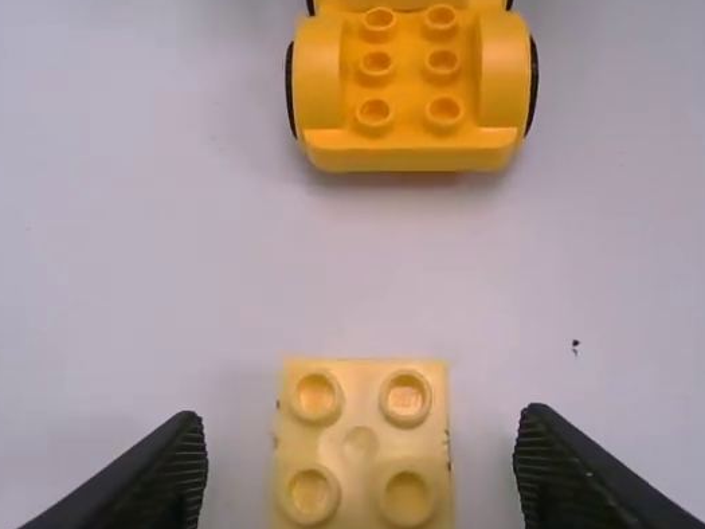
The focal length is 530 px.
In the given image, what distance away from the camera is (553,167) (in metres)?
0.140

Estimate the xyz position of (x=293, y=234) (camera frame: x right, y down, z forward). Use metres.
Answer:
(-0.015, -0.008, 0.137)

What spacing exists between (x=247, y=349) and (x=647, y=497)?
0.087 m

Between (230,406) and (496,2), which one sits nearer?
(230,406)

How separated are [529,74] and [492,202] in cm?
3.3

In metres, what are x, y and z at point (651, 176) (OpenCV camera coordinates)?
(0.079, -0.023, 0.136)

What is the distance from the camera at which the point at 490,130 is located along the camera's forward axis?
0.122 m

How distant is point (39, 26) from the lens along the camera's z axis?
182 millimetres

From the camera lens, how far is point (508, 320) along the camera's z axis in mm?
123

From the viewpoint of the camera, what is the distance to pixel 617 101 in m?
0.148

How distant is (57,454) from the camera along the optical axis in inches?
4.63

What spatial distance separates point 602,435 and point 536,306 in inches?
1.21

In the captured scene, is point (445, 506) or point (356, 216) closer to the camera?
point (445, 506)

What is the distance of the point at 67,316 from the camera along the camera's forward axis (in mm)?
132

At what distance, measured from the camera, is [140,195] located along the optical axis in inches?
5.77

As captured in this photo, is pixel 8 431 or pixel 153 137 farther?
pixel 153 137

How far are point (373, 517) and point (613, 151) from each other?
0.113 meters
